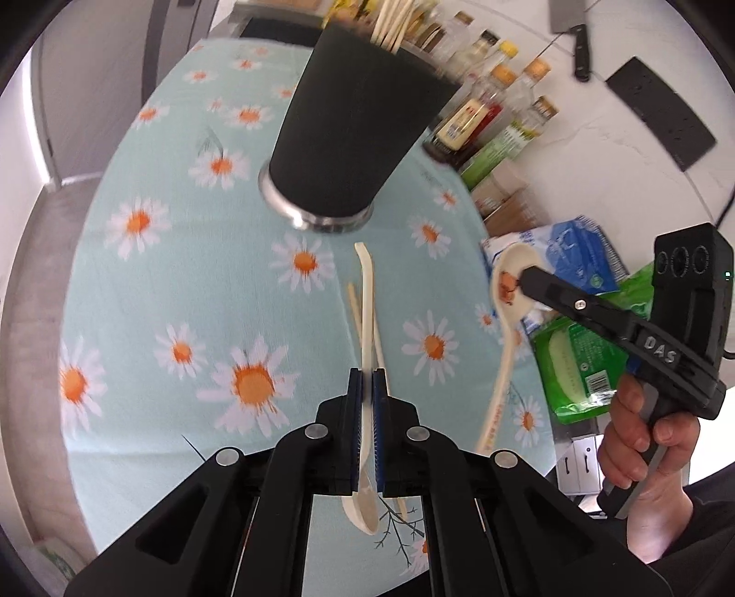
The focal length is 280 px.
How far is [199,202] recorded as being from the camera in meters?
0.197

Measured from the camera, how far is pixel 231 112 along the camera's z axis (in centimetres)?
25.5

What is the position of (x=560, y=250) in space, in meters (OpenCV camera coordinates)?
(0.235, -0.069, 0.288)

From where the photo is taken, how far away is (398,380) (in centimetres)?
21.8

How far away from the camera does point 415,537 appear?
0.542ft

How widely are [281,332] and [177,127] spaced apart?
264 millimetres

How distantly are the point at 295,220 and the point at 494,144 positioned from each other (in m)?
0.325

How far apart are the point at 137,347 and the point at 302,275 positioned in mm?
137

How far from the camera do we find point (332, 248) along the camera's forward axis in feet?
0.791

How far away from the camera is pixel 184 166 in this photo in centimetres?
20.1

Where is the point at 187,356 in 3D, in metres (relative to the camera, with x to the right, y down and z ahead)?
(-0.117, 0.031, 0.154)

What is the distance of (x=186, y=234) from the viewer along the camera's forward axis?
0.182 m

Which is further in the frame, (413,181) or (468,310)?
(413,181)

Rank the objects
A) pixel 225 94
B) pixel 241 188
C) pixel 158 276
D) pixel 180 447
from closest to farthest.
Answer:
pixel 180 447 → pixel 158 276 → pixel 241 188 → pixel 225 94

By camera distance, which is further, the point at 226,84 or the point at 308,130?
the point at 226,84

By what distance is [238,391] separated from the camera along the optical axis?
162 mm

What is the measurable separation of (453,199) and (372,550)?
415mm

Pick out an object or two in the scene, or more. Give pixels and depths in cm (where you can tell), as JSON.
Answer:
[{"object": "knife", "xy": [573, 32]}, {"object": "daisy tablecloth", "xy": [183, 285], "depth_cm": 16.9}, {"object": "black utensil holder", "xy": [353, 133], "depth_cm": 16.3}, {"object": "green packet", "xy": [579, 362], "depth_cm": 27.1}, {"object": "cream cartoon spoon", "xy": [367, 312], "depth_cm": 13.7}]
